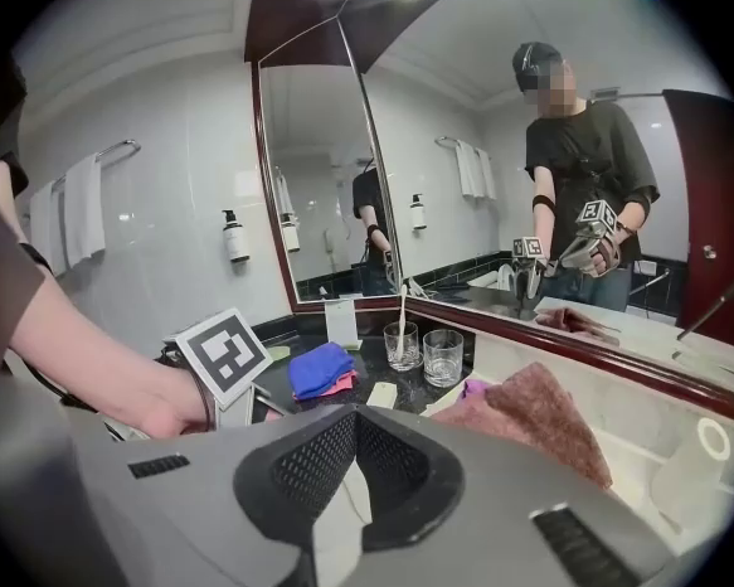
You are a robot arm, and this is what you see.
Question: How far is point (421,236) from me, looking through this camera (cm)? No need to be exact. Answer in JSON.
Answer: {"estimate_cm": 94}

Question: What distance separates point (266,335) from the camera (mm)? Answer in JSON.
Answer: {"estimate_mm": 625}

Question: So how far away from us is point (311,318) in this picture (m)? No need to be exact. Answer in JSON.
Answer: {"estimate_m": 0.64}

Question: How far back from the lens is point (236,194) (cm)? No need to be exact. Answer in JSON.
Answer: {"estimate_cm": 51}

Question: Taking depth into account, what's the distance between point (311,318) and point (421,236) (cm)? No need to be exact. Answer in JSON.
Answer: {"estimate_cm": 67}

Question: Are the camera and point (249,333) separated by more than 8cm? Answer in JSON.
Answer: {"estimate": true}

